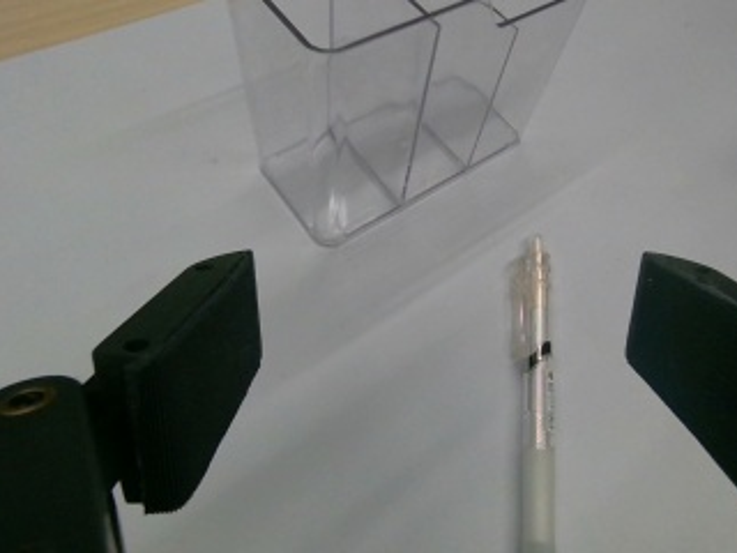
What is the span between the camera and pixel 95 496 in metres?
0.05

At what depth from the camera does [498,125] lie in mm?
227

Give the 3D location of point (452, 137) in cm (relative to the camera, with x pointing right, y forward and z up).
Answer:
(3.6, 20.9, 5.9)

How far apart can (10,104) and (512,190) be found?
0.805ft

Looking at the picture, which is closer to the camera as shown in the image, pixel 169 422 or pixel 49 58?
pixel 169 422

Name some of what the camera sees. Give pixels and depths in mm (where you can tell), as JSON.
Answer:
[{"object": "pen", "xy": [535, 381], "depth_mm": 196}, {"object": "clear divided holder", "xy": [397, 104]}]

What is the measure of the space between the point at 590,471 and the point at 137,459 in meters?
0.17

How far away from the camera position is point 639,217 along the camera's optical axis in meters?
0.24

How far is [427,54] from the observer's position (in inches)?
6.13

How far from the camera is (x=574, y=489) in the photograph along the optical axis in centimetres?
17.8

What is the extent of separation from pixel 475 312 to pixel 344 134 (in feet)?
0.31

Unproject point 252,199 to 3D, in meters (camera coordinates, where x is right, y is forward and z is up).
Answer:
(-0.052, 0.233, 0.035)

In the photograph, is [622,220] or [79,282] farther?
[622,220]

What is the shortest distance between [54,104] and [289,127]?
148mm

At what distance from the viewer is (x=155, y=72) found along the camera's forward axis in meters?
0.27

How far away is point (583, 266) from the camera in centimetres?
22.5

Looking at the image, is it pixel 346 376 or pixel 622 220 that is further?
pixel 622 220

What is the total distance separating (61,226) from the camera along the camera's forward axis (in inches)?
8.70
